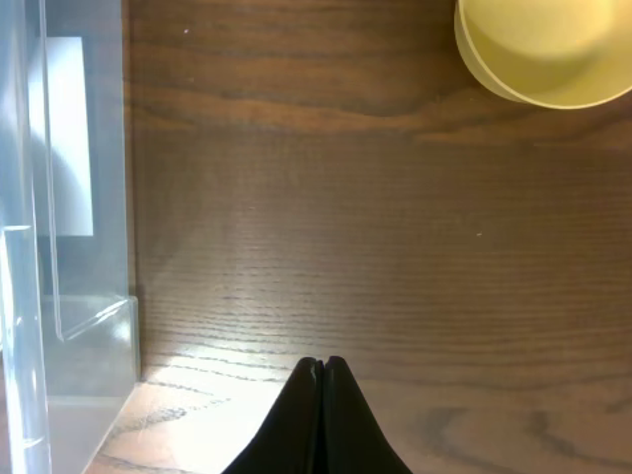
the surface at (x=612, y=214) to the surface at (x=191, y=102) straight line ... 11.1 inches
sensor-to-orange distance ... orange not found
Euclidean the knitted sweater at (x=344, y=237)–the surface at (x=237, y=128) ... no knitted sweater in view
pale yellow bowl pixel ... (x=574, y=45)
